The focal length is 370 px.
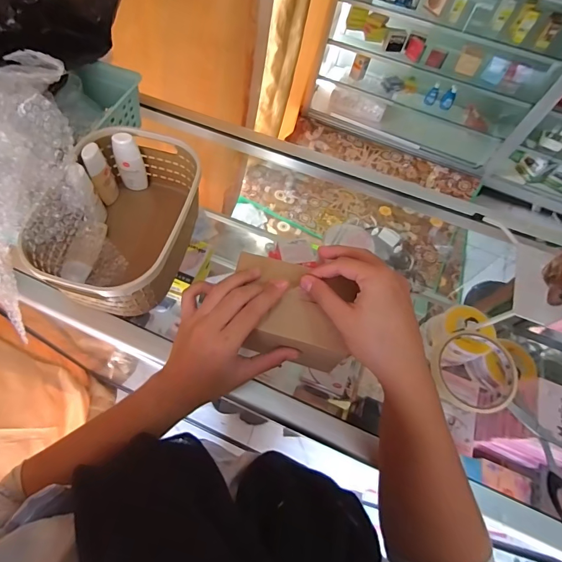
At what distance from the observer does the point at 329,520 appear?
29.1cm

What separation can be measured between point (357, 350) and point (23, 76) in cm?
45.4

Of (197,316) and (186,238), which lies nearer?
(197,316)

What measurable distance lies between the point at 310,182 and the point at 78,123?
1464mm

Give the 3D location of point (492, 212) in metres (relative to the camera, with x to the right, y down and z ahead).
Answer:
(0.968, -0.328, 1.823)

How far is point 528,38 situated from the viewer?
4.611ft

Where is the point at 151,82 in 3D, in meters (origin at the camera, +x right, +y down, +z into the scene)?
(-0.323, -0.498, 0.853)

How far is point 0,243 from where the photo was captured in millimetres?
349

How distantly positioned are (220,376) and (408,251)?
147.6 cm

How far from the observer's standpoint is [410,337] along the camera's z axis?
0.337 metres

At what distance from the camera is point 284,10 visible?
3.530 feet

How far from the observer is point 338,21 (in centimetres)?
173.8

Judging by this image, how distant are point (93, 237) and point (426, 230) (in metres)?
1.663

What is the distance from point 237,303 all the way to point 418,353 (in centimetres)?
16.3

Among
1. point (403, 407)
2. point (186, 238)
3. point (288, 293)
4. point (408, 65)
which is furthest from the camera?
point (408, 65)

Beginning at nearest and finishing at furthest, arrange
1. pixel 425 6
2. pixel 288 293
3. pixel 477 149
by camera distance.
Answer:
pixel 288 293 → pixel 425 6 → pixel 477 149

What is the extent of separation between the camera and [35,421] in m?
0.875

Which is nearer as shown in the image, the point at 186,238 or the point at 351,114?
the point at 186,238

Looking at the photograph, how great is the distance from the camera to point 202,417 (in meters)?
1.144

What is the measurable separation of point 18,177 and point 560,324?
57.1 centimetres

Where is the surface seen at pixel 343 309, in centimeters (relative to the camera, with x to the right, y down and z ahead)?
(5.6, 2.4, 35.7)

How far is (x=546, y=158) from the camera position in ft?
5.747

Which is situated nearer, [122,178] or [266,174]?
[122,178]
